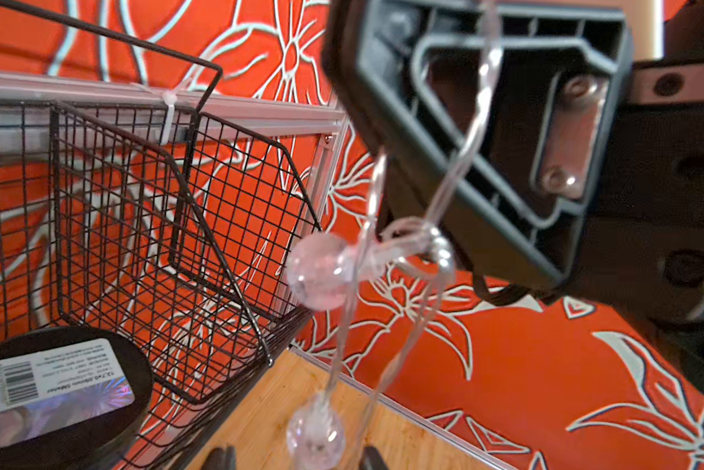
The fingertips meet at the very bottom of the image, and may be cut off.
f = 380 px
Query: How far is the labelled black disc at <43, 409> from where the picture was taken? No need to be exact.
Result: Approximately 17 cm.
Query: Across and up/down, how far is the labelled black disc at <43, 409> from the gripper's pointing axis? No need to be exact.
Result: 11 cm left, then 4 cm down.
